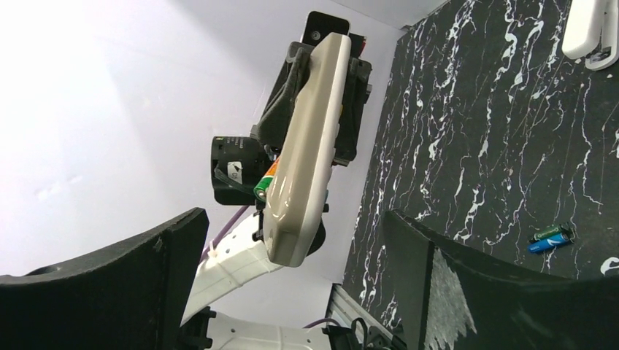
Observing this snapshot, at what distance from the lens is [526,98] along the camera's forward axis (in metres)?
0.442

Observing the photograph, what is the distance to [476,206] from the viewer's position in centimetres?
47.8

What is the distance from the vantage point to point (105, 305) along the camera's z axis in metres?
0.074

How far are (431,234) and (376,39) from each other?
35.63 inches

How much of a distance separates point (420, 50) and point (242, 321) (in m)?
0.700

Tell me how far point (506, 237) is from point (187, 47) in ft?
2.468

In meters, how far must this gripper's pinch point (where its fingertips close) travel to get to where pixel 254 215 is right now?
0.245

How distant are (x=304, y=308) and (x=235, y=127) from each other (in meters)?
0.503

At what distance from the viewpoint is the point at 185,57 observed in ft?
2.444

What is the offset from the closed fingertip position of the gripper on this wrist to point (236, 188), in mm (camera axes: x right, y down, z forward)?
(-67, -7, 174)

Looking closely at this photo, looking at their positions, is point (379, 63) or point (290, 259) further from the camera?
point (379, 63)

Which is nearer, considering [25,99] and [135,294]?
[135,294]

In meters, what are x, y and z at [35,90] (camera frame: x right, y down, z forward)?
(-0.583, -0.187, 0.664)

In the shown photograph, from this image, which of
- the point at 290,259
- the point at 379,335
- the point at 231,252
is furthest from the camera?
the point at 379,335

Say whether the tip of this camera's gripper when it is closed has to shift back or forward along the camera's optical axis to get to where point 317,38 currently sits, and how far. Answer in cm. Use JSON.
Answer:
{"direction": "forward", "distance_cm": 14.7}

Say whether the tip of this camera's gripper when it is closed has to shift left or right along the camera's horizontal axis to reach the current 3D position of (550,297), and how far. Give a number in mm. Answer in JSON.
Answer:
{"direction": "right", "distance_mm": 45}

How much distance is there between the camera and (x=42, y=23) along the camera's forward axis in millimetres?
665

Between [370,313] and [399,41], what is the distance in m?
0.711

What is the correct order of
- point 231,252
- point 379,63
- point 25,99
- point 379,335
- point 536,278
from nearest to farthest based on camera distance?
point 536,278 → point 231,252 → point 379,335 → point 25,99 → point 379,63

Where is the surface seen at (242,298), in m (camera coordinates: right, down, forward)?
(-0.168, 0.301, 0.789)

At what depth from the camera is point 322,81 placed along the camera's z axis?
5.96 inches

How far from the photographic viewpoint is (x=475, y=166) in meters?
0.501

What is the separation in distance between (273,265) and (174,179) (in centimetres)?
47.6

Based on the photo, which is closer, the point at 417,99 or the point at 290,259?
the point at 290,259

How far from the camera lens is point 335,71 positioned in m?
0.158

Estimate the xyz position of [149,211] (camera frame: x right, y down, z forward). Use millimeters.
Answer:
(-372, 78, 728)

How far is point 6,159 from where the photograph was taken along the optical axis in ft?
2.140
